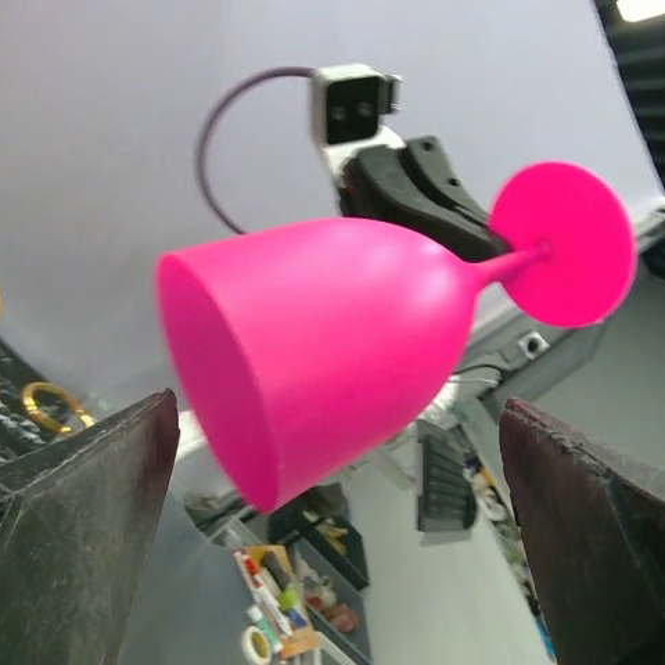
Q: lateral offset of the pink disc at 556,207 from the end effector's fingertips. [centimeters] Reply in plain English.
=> Should be 9.1cm to the right.
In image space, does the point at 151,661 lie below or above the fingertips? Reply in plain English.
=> In the frame, the point at 151,661 is below the fingertips.
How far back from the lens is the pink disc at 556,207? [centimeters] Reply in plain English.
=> It's 22.8cm away.
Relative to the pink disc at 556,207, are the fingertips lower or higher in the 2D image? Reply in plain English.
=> The fingertips are lower in the 2D image.
